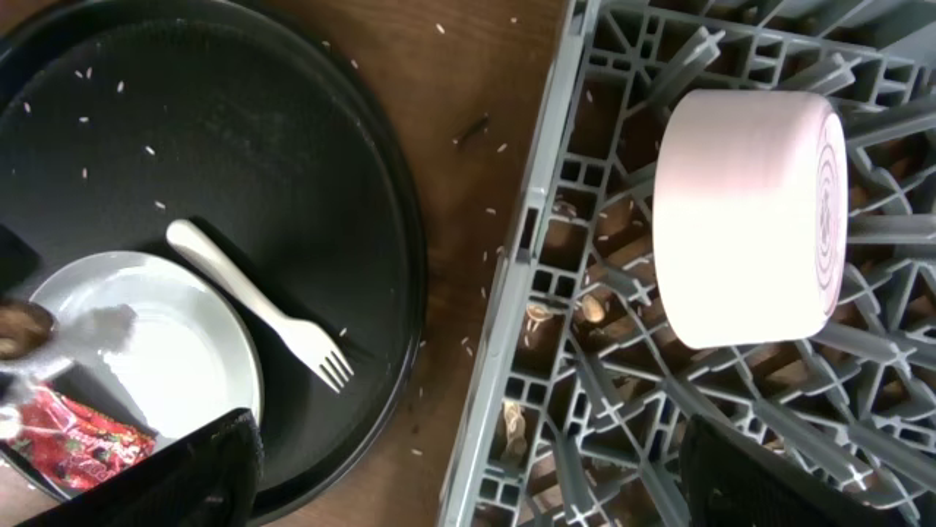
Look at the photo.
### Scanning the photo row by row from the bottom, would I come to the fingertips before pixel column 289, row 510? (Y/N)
N

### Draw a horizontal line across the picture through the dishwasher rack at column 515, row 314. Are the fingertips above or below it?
below

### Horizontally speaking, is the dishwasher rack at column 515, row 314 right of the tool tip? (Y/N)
Y

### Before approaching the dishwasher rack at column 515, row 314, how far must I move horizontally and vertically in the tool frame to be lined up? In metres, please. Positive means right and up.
0.022, -0.035

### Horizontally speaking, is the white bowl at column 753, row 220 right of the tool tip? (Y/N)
Y

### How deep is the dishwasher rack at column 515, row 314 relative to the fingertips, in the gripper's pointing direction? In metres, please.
0.106

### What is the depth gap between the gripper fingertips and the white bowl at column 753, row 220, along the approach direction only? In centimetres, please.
9.0

